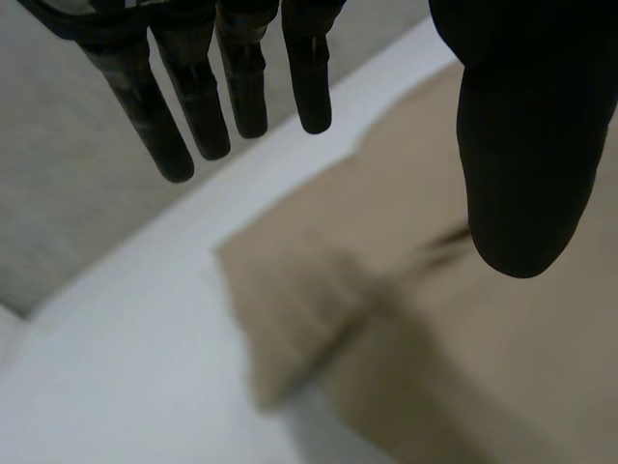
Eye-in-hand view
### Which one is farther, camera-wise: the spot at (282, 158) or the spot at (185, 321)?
the spot at (282, 158)

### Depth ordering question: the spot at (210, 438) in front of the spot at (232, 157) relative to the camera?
yes

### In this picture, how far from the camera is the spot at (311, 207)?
around 42.9 centimetres

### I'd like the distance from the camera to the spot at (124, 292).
around 52.6 centimetres

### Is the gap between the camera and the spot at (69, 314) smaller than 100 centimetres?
yes

